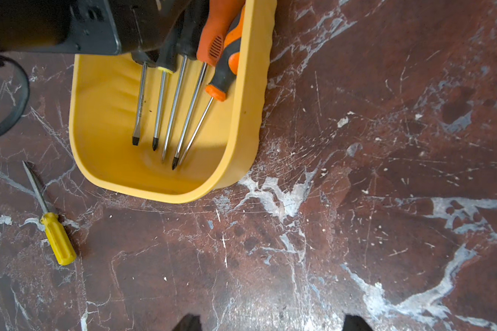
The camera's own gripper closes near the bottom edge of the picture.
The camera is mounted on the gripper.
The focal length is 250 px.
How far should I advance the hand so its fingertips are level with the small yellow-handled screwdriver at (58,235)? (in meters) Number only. 0.179
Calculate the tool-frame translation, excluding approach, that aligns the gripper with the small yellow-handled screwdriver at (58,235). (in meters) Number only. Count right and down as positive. [-0.256, 0.101]
